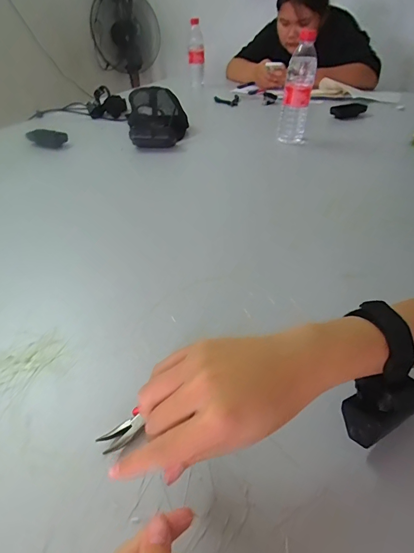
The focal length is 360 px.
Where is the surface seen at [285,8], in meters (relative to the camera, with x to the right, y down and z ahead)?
(0.295, -1.012, 1.345)

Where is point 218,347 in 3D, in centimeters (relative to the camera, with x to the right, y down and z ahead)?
(0.8, 4.6, 22.9)

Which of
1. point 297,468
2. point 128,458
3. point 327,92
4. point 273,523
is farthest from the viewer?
point 327,92

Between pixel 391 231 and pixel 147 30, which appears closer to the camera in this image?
pixel 391 231

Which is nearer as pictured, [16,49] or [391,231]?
[391,231]

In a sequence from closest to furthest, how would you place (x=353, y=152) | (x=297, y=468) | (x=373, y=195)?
1. (x=297, y=468)
2. (x=353, y=152)
3. (x=373, y=195)

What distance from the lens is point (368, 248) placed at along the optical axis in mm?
1155

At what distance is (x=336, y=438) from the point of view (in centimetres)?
28.8

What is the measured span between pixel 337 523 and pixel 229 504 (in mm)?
76

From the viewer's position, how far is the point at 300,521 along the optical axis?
0.818 feet

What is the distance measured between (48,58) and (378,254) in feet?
6.332

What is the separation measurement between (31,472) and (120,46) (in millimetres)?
2598

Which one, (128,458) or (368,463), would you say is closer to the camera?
(128,458)

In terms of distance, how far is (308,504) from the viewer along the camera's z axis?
25.6 centimetres

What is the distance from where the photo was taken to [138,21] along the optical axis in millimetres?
2148

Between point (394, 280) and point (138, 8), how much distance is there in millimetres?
2118

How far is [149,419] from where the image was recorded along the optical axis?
0.757 feet

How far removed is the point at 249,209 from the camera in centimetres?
104.1

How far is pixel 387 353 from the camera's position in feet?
0.836

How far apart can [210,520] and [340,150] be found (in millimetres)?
877

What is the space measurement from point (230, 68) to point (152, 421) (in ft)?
5.630

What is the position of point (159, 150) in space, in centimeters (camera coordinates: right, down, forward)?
(-11.8, -31.4, 89.0)

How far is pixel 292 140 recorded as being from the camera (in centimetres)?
90.5
